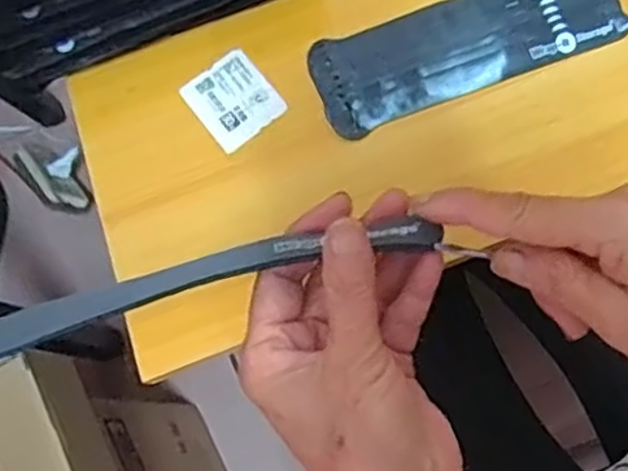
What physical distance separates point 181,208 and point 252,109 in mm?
78

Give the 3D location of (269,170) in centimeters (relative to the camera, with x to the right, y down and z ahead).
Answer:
(-2.7, -4.2, 47.8)

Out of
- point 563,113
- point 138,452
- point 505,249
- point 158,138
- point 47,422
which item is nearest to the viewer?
point 505,249

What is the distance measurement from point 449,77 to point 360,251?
8.71 inches

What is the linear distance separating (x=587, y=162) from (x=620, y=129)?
0.030 metres

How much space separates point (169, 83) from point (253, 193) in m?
0.100

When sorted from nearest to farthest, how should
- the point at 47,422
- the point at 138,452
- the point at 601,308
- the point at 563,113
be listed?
the point at 601,308 < the point at 563,113 < the point at 47,422 < the point at 138,452

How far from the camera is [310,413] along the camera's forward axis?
10.47 inches

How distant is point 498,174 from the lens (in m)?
0.446

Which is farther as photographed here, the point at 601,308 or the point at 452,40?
the point at 452,40

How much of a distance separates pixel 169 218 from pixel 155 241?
0.017 m

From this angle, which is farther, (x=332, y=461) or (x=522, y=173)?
(x=522, y=173)

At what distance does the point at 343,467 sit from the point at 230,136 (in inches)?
11.06

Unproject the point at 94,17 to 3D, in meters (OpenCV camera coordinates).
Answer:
(-0.135, -0.138, 0.493)

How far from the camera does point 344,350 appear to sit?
0.874 feet

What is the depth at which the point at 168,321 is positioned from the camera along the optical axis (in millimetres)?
473

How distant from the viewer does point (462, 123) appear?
1.455ft

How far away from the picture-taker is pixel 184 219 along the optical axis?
48.0 centimetres

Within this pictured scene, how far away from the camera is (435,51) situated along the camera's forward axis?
45.8 centimetres

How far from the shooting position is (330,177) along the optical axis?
0.465 m

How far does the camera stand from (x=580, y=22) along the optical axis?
44.3 centimetres

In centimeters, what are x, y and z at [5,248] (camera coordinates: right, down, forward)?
(-41.2, 1.6, 110.6)

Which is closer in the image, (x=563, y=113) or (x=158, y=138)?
(x=563, y=113)
